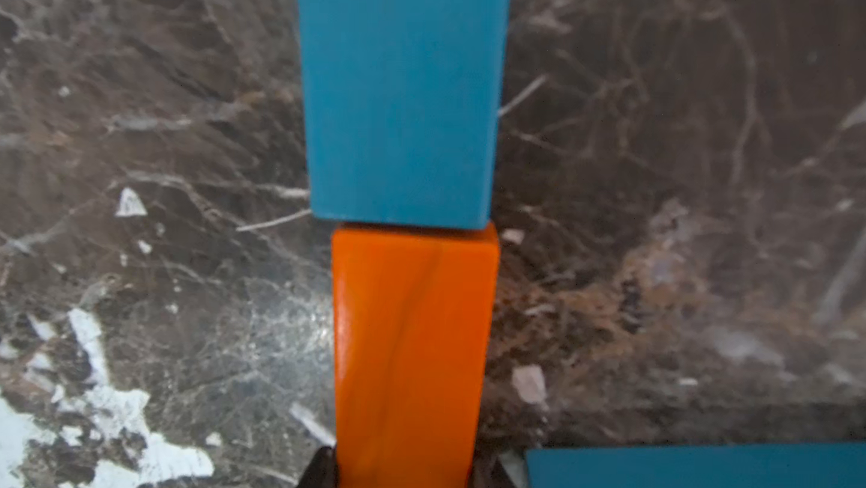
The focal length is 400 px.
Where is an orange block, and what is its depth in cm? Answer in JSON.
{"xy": [415, 282], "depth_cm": 7.0}
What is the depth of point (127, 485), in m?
0.121
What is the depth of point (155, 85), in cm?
7.9
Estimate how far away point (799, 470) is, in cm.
8.2
